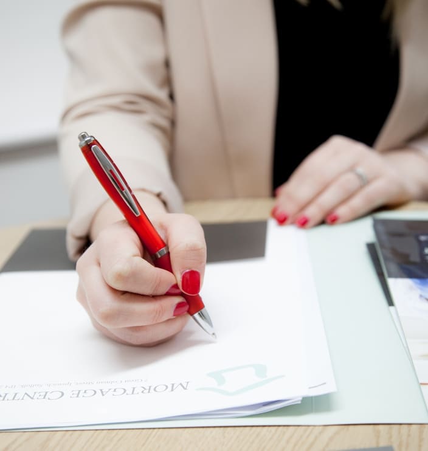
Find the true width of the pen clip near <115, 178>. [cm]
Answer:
About 0.6 centimeters across.
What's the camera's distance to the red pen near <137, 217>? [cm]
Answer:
40.6 centimeters, roughly.
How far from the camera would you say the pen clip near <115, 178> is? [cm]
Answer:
I'd say 39.7 centimeters.
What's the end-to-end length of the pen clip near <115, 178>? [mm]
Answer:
45 millimeters end to end.
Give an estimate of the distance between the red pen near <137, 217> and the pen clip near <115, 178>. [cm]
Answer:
2.5 centimeters
